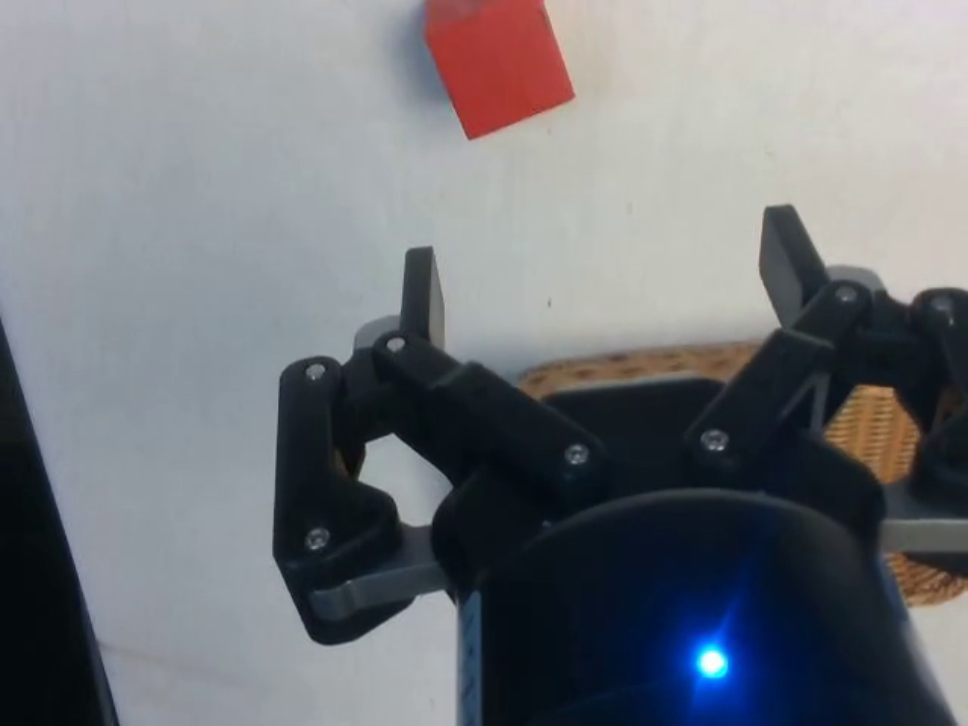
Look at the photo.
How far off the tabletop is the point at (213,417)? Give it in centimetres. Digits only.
0.0
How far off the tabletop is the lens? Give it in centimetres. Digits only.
42.5
